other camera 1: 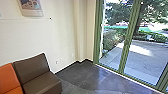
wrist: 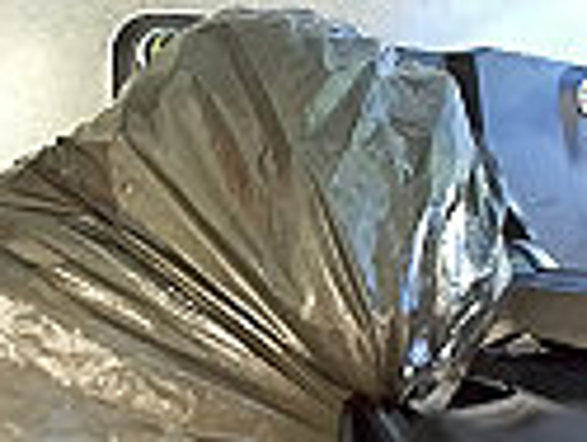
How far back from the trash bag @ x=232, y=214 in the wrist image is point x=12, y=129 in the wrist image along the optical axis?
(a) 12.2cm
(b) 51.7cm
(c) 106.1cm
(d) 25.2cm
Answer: (b)
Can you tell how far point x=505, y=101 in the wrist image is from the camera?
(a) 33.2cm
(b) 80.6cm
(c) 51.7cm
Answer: (c)
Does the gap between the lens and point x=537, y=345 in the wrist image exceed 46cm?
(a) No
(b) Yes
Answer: (a)
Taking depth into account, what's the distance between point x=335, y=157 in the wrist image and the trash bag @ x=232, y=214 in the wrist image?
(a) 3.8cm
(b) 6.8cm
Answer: (a)
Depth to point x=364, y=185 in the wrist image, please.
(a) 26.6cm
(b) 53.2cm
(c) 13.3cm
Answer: (c)
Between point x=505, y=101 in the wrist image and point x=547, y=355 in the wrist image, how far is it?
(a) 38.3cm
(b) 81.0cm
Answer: (a)
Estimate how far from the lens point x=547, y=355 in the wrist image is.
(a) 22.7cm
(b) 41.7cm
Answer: (a)
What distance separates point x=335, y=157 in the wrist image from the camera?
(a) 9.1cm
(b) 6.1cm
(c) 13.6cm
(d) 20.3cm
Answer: (c)
